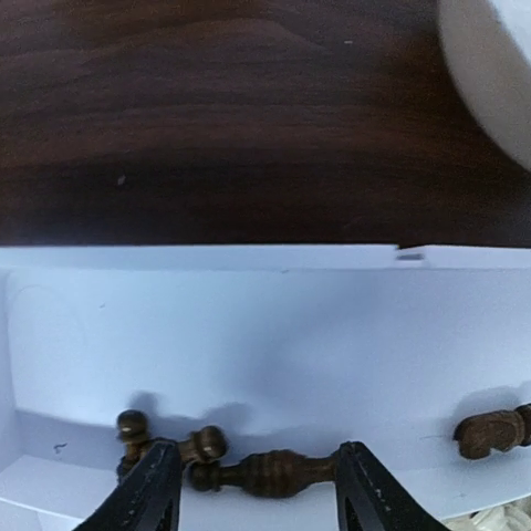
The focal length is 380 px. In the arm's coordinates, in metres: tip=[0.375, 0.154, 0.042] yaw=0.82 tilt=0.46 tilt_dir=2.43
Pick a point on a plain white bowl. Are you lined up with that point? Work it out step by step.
Plain white bowl: at (523, 58)
Spot straight below the gripper: (259, 428)
Gap right in the picture ≈ 0.063 m
Gap up in the picture ≈ 0.098 m
Picture right, in the arm's axes = (cos(yaw), sin(yaw)) = (cos(0.82), sin(0.82)) = (0.682, 0.731)
Picture up, in the arm's axes = (-sin(yaw), cos(yaw)) = (-0.731, 0.682)
Move = gap right · picture right + gap up · picture up = 0.063 · (0.682, 0.731) + 0.098 · (-0.731, 0.682) = (-0.029, 0.113) m
Goal = tip + move = (0.375, 0.154) + (-0.029, 0.113) = (0.346, 0.267) m
Length of the move = √((-0.029)² + 0.113²) = 0.117 m
Lined up (within 0.02 m)? 0.117 ≥ 0.02, so no
